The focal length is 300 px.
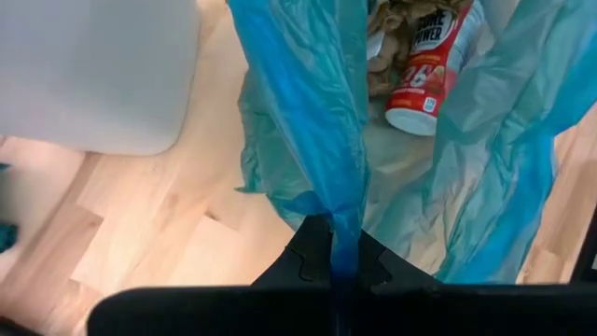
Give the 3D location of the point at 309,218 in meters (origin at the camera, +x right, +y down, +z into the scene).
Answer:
(0.003, 0.015, 0.095)

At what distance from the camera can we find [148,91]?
0.24 m

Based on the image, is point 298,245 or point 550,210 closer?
point 298,245

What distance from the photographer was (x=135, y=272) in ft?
1.00

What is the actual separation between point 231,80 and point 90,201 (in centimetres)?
19.3

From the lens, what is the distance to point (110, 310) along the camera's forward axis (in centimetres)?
3.5

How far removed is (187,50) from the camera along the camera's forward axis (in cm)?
31.4

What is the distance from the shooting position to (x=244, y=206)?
0.32m

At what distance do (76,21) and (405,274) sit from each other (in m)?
0.19

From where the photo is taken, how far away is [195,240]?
31.5cm

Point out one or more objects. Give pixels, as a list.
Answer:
- red-and-white labelled bottle (429,64)

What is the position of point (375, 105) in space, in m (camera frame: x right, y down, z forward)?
(0.084, -0.074, 0.342)

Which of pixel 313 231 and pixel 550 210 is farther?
pixel 550 210

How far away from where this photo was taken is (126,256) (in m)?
0.31

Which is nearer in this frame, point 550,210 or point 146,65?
point 146,65

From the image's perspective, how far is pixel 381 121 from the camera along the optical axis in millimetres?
341

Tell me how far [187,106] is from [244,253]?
6.65 inches

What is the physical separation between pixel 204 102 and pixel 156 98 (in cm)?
7.3
